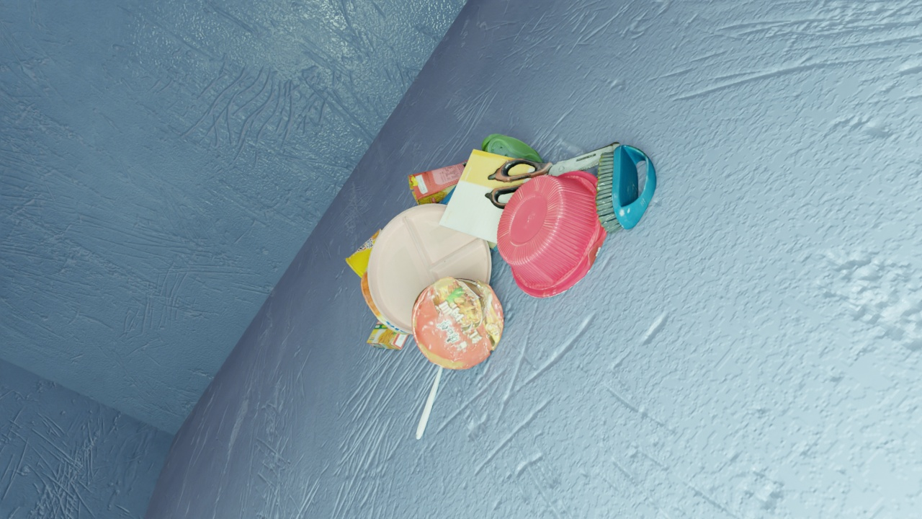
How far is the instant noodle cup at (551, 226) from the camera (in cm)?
92.7
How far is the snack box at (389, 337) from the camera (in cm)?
137.0
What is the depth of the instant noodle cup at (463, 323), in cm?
101.0
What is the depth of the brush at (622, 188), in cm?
85.2
